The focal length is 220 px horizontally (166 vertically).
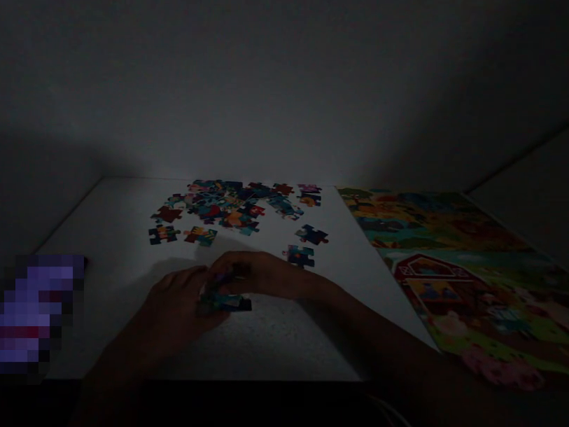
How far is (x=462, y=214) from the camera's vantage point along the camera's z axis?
1.988 ft

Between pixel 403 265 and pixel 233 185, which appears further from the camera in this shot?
pixel 233 185

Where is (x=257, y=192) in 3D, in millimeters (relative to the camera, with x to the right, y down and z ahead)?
(-65, -65, 502)

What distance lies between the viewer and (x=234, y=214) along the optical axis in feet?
1.40

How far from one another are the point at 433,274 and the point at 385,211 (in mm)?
183

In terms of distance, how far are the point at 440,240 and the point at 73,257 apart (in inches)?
25.66

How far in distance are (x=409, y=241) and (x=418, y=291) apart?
0.13 metres

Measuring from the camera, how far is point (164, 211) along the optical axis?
39.4 cm

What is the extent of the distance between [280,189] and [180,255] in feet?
1.01

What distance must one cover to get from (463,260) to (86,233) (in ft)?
2.21

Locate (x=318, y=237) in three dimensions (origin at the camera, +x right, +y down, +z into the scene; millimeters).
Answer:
(58, 59, 432)

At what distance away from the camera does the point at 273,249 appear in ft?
1.25

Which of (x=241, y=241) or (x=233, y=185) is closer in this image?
(x=241, y=241)

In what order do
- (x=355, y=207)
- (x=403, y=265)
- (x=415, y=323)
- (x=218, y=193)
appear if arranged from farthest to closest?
(x=355, y=207) > (x=218, y=193) > (x=403, y=265) > (x=415, y=323)

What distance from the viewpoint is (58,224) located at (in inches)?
12.30

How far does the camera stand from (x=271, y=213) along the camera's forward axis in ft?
1.49

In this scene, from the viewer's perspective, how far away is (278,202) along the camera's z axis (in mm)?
490

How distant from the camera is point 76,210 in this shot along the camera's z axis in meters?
0.35

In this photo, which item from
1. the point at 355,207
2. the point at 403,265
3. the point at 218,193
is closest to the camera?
the point at 403,265

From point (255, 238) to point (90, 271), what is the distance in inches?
10.57

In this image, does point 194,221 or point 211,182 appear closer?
point 194,221

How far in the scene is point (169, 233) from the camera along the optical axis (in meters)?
0.35

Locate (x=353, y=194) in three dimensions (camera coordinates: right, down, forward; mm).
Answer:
(158, -63, 581)
